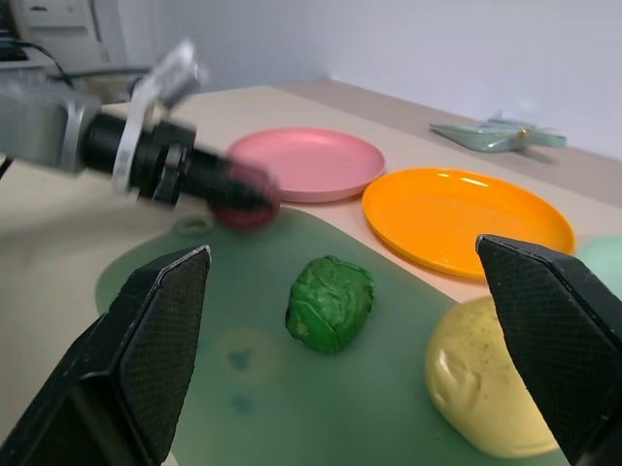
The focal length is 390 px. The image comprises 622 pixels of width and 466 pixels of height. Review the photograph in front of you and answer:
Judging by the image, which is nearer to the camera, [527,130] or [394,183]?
[394,183]

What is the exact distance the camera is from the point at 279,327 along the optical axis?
261 millimetres

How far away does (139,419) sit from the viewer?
6.1 centimetres

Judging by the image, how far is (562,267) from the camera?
0.07m

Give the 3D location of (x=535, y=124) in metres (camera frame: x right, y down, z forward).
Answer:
(0.397, -0.187, 0.668)

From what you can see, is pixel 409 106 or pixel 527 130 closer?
pixel 527 130

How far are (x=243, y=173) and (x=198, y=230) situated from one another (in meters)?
0.08

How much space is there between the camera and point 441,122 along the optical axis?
701 millimetres

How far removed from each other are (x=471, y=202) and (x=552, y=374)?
38.9 centimetres

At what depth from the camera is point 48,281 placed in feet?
0.93

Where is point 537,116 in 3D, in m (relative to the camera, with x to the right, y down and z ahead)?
(0.397, -0.199, 0.661)

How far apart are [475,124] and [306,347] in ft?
1.99

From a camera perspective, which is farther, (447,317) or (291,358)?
(291,358)

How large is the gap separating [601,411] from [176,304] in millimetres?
76

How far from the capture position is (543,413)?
0.07 m

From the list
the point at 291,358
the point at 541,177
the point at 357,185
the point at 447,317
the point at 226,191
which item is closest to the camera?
the point at 447,317

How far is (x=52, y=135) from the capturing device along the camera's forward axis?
260 mm

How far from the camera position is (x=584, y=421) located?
64 millimetres

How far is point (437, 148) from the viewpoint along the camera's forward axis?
0.59m

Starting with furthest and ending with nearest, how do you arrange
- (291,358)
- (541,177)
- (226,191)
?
(541,177) > (226,191) > (291,358)

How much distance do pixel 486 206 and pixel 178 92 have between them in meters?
0.33

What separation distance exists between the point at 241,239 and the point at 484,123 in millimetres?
529

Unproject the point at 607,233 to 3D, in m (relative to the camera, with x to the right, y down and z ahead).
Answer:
(0.313, 0.002, 0.399)
